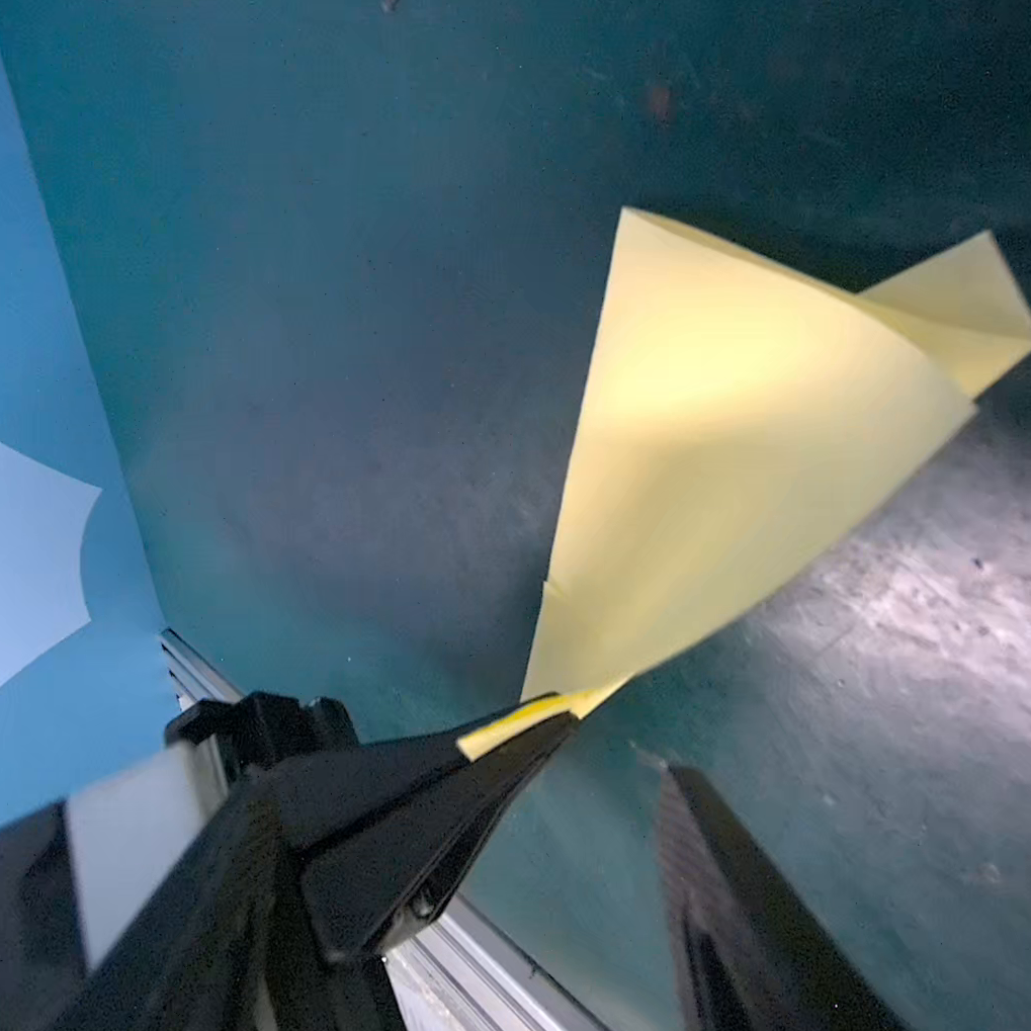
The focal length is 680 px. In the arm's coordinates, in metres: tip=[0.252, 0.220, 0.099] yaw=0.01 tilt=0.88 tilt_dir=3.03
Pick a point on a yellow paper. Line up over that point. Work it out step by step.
Yellow paper: pixel (776, 395)
Where the gripper would land: (751, 566)
Gap right in the image ~ -0.001 m
Gap up in the image ~ 0.037 m
Image right, in the arm's axes = (cos(yaw), sin(yaw)) = (cos(0.01), sin(0.01)) = (1.000, 0.010)
Image up, in the arm's axes = (-sin(yaw), cos(yaw)) = (-0.010, 1.000)
Move = gap right * image right + gap up * image up = -0.001 * (1.000, 0.010) + 0.037 * (-0.010, 1.000) = (-0.001, 0.037) m
New position = tip + move = (0.252, 0.220) + (-0.001, 0.037) = (0.251, 0.257) m
Distance to move = sqrt((-0.001)**2 + 0.037**2) = 0.037 m
Lined up to begin with (within 0.02 m)? 0.037 >= 0.02, so no
